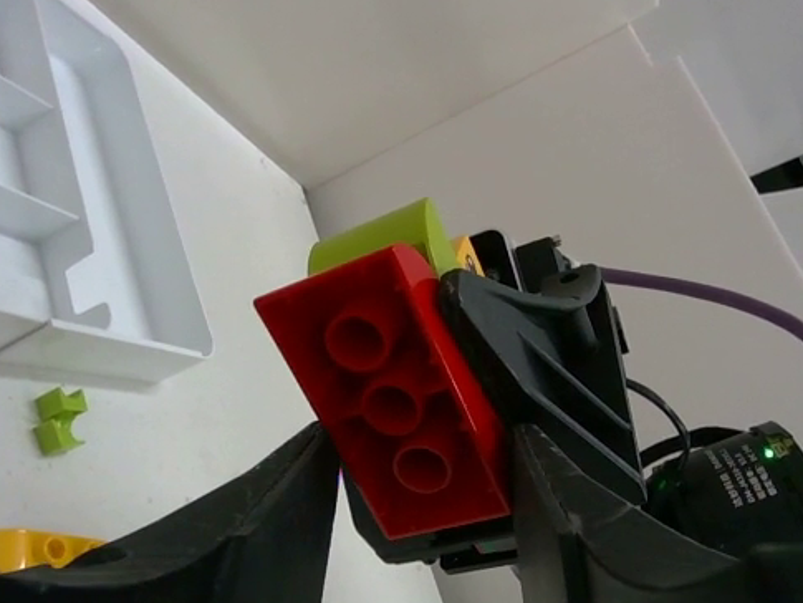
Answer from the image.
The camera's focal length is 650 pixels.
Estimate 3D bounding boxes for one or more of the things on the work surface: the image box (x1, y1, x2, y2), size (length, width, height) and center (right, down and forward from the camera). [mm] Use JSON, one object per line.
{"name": "small green plastic piece", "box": [33, 388, 88, 456], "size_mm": [33, 16, 16], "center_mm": [-178, 63, 346]}

